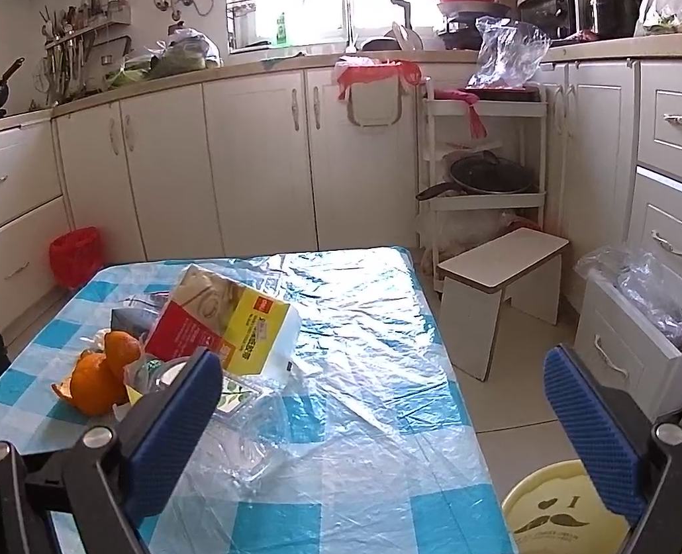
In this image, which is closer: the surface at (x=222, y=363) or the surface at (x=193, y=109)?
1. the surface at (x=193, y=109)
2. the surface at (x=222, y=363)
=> 2. the surface at (x=222, y=363)
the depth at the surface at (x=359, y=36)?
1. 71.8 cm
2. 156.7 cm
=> 2. 156.7 cm
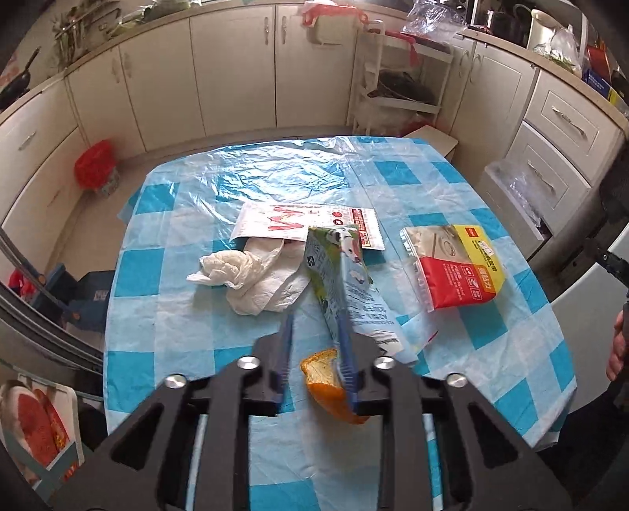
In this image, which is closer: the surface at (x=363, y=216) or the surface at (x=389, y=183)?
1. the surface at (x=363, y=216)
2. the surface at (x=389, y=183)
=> 1. the surface at (x=363, y=216)
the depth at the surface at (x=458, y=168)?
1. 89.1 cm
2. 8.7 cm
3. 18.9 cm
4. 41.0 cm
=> 1. 89.1 cm
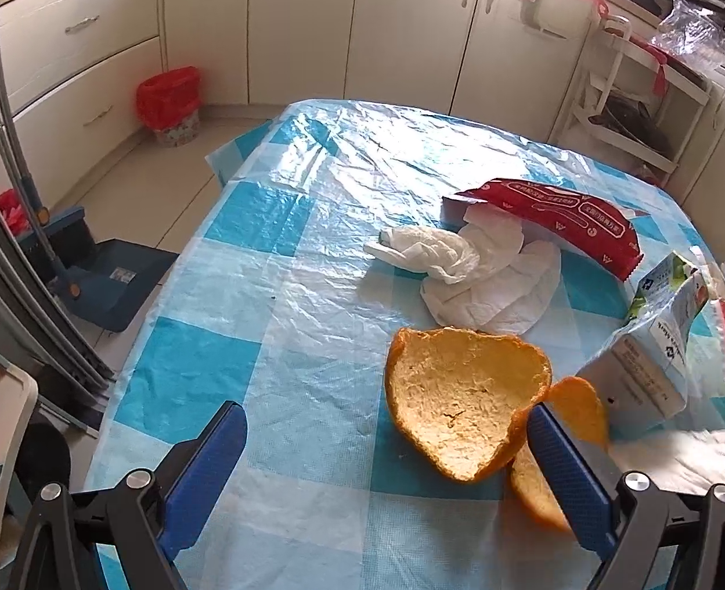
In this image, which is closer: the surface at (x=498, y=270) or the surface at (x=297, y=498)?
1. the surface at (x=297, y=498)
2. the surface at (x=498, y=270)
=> 1. the surface at (x=297, y=498)
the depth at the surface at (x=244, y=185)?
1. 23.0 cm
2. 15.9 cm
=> 1. 23.0 cm
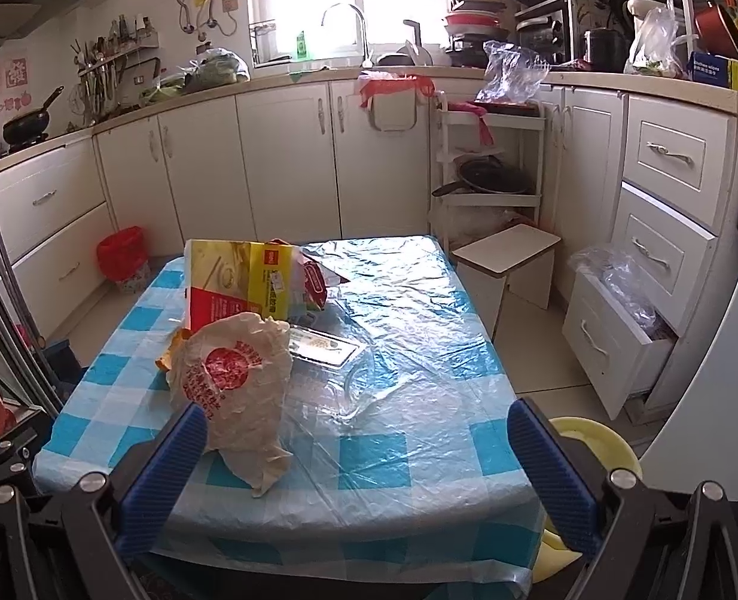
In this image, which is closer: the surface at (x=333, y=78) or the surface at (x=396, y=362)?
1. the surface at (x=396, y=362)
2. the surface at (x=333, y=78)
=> 1. the surface at (x=396, y=362)
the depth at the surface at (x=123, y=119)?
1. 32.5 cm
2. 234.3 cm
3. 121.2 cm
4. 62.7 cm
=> 3. 121.2 cm
